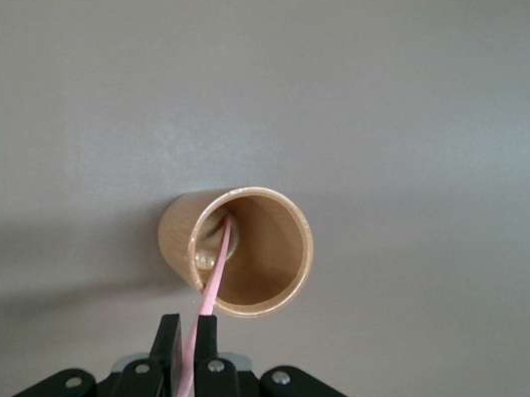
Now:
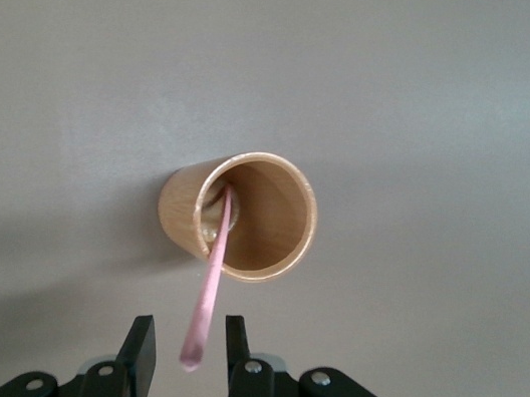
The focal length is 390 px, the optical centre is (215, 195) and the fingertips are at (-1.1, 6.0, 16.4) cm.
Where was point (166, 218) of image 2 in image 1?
[164, 244]
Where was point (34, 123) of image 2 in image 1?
[41, 142]
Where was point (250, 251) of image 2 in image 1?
[245, 283]
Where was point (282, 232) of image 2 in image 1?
[278, 266]
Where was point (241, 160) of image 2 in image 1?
[239, 194]
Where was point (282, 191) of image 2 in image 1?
[280, 226]
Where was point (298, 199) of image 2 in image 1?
[295, 235]
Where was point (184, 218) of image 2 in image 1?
[179, 247]
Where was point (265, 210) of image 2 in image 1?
[263, 242]
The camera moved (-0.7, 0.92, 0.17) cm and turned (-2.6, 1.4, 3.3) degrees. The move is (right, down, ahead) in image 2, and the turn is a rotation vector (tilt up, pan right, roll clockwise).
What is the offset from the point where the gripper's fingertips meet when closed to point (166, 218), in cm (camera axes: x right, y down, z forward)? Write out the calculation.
In image 1: (164, 244)
Lens distortion: small, but the point shifts too little to triangulate reliably
Depth ≈ 30.5 cm
Right of the camera = (x - centre x) × depth / focal length = (166 - 215) × 30.5 / 390 = -3.8 cm
Down from the camera = (y - centre y) × depth / focal length = (218 - 195) × 30.5 / 390 = 1.8 cm
Offset = (right, down, depth) - fingertips = (-3.8, 1.8, 30.5) - (-1.1, 6.0, 16.4) = (-2.7, -4.2, 14.1) cm
If I closed now, would that point be between the fingertips? no
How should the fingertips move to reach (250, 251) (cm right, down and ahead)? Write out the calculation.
In image 1: (245, 283)
Lens distortion: small, but the point shifts too little to triangulate reliably
Depth ≈ 28.9 cm
Right of the camera = (x - centre x) × depth / focal length = (250 - 215) × 28.9 / 390 = 2.6 cm
Down from the camera = (y - centre y) × depth / focal length = (251 - 195) × 28.9 / 390 = 4.1 cm
Offset = (right, down, depth) - fingertips = (2.6, 4.1, 28.9) - (-1.1, 6.0, 16.4) = (3.7, -1.9, 12.5) cm
If I closed now, would that point be between the fingertips? no
